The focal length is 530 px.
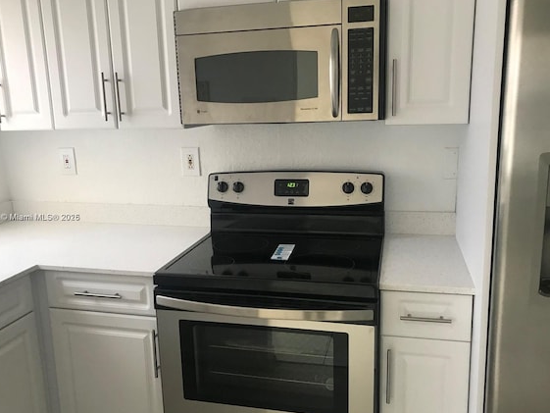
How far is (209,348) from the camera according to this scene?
5.89 ft

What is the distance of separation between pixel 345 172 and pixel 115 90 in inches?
37.7

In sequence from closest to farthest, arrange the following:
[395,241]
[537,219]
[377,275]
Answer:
[537,219] → [377,275] → [395,241]

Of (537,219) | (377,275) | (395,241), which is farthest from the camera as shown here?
(395,241)

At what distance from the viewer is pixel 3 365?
1.85m

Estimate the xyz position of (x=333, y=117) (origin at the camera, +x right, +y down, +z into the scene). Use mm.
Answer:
(201, -305, 1811)

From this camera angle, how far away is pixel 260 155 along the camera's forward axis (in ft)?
7.48

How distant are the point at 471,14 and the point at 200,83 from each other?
94 centimetres

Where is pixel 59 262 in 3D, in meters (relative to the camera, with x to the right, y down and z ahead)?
(-0.81, 0.21, 1.95)

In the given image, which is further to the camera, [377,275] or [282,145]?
[282,145]

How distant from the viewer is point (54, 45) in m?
2.07

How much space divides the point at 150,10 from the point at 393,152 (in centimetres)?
109

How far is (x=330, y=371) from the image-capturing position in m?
1.69

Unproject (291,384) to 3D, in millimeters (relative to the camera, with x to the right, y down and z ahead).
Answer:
(55, 591, 1739)

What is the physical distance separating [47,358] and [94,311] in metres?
0.32

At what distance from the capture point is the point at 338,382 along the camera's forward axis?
66.2 inches

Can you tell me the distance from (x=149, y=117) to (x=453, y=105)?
111 cm

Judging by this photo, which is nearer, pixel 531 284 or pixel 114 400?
pixel 531 284

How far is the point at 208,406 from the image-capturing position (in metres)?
1.82

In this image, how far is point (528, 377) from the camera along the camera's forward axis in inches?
56.6

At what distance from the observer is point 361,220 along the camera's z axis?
6.90 feet

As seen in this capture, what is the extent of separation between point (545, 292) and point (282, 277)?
0.75 metres

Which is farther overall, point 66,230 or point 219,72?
point 66,230
